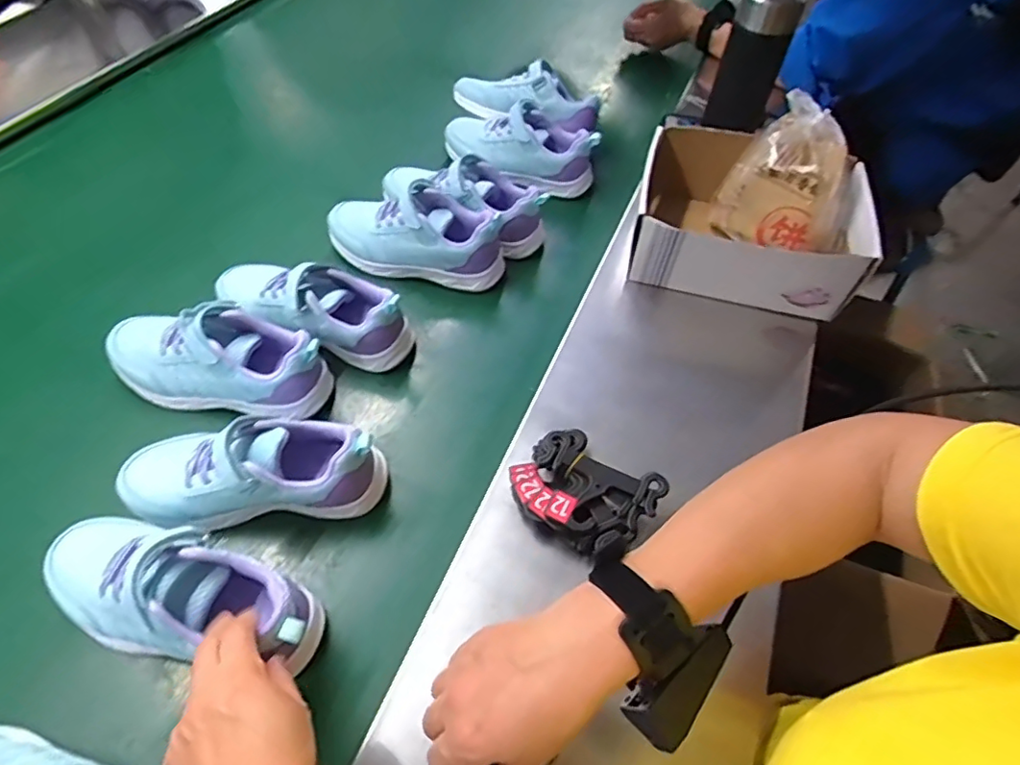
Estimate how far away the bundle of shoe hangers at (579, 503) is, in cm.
46.2
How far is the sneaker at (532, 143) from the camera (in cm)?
75.9
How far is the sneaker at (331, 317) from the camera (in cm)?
56.1
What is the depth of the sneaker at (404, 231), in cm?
64.1
